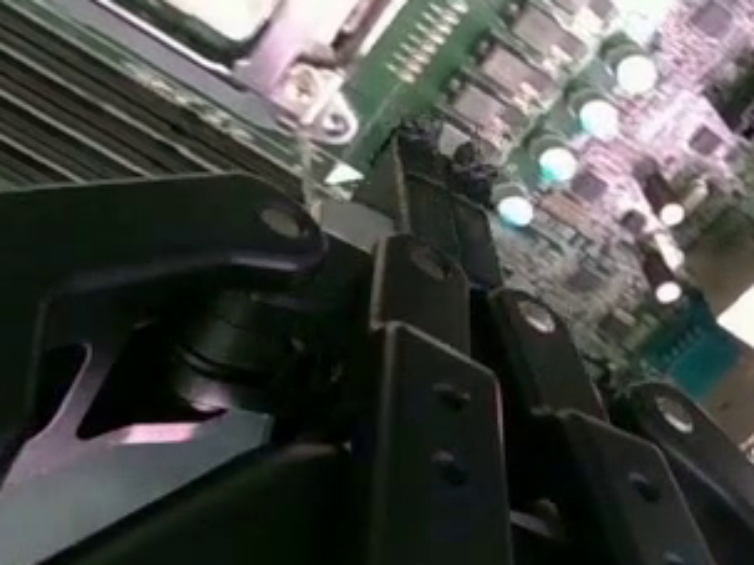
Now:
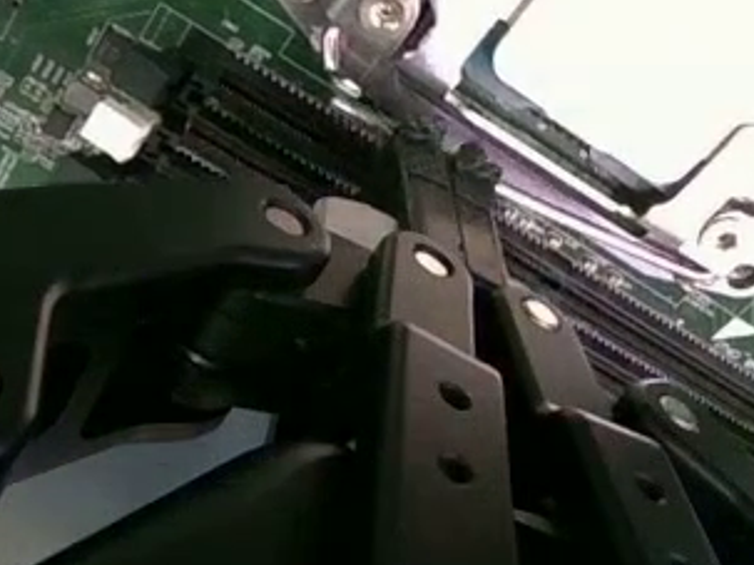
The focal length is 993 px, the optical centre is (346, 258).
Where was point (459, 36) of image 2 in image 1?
out of view
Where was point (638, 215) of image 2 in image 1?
[231, 70]
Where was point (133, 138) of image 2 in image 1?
out of view
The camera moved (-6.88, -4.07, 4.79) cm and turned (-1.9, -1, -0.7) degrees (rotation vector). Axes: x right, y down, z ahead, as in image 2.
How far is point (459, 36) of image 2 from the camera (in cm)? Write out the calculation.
Same point in image 1: out of view, so can't triangulate
Estimated depth ≈ 14.5 cm
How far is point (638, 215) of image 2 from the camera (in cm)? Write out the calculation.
Same point in image 1: (231, 70)
Lens distortion: small
With the camera's turn undone = (231, 70) rotated by (1.9, 1, 0.7) degrees = (250, 35)
Parallax in x = 250 − 638 = -388 px
Pixels from centre = 250 − 346 = -96 px
Depth = (focal length × move right − pixels from centre × move ahead) / parallax = (993 × (-6.88) − (-96) × 4.79) / (-388) = (-6831.84 − (-459.84)) / (-388) = -6372 / (-388) = 16.4 cm
